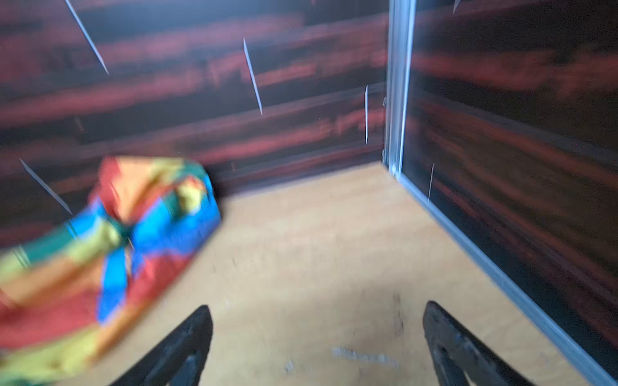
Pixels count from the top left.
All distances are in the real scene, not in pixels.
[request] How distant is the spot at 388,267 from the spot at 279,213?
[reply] I'd say 21.8 centimeters.
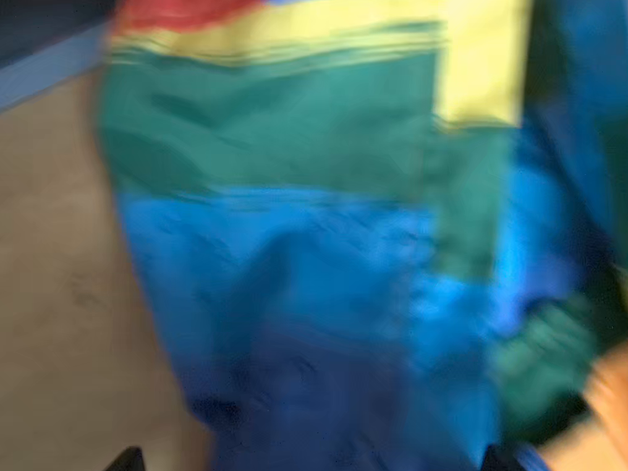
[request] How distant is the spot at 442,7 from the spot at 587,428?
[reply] I'd say 13.0 centimeters.
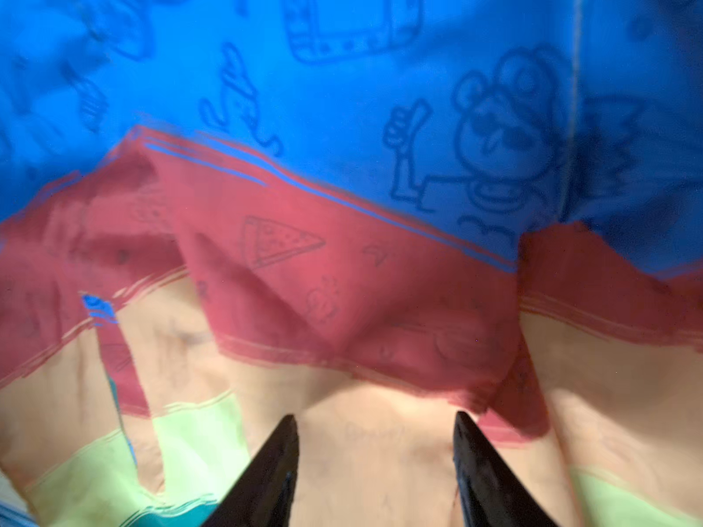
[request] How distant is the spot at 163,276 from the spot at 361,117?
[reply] I'd say 10.3 centimeters.
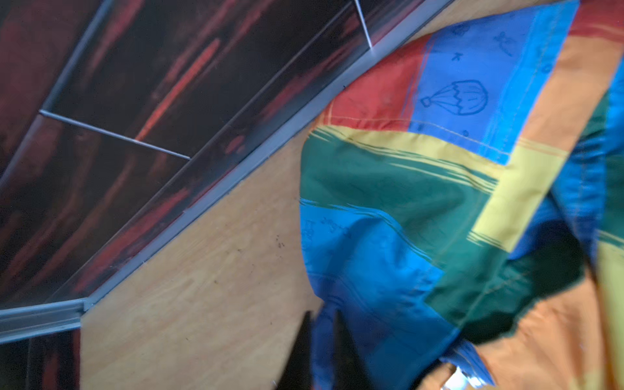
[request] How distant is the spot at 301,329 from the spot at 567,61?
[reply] I'd say 18.9 centimeters.
